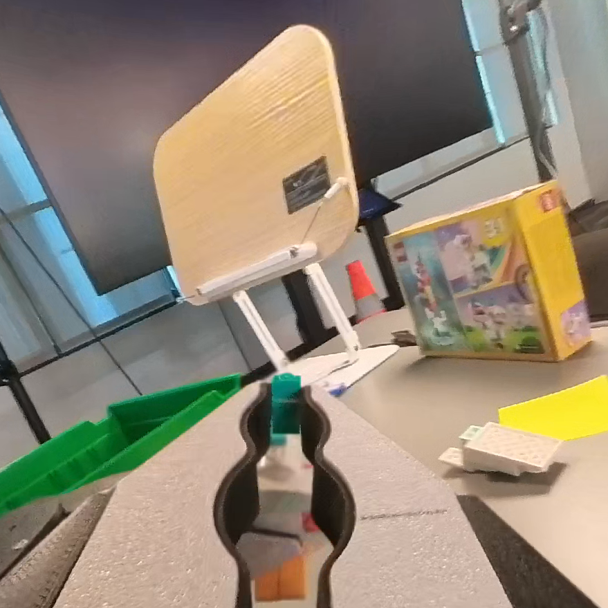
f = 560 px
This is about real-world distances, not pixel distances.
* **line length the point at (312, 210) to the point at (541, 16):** 194.6 in
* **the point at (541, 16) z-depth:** 192.0 in
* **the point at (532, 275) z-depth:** 18.9 in
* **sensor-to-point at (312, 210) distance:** 26.2 in
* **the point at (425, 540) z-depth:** 3.2 in
